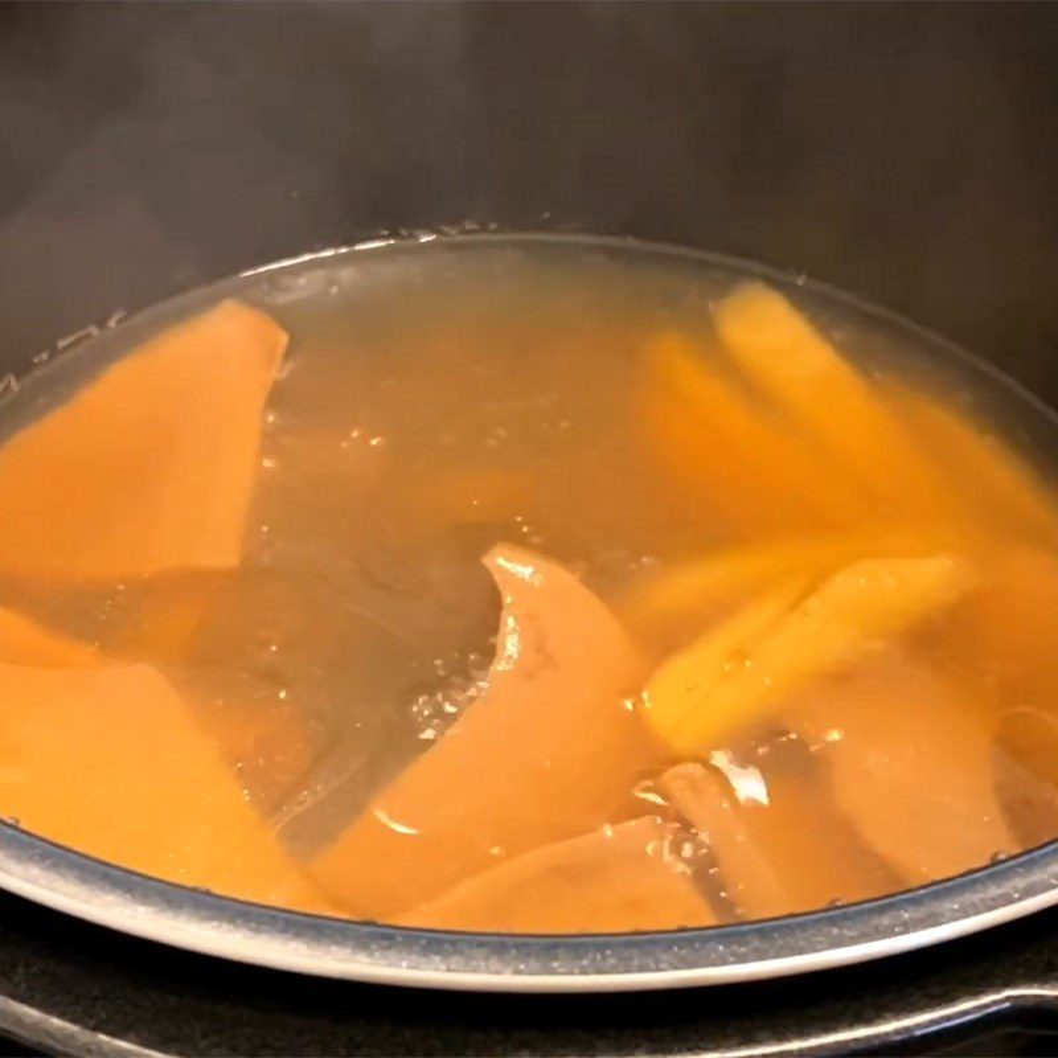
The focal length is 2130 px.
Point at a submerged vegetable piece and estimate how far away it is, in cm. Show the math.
Pixel: (505, 753)
Edges: (370, 917), (611, 615)
Apparent size = sqrt((611 - 370)**2 + (917 - 615)**2) = 386 px
Physical size ~ 6.3 cm
Distance from the camera = focal length * physical size / apparent size = 2130 * 6.3 / 386 = 34.8 cm
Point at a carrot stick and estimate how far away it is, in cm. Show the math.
Pixel: (791, 647)
Edges: (648, 721), (958, 560)
Apparent size = sqrt((958 - 648)**2 + (721 - 560)**2) = 349 px
Physical size ~ 6.1 cm
Distance from the camera = focal length * physical size / apparent size = 2130 * 6.1 / 349 = 37.2 cm
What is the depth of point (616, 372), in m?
0.447
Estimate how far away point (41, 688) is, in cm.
35.5
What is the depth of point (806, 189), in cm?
47.2
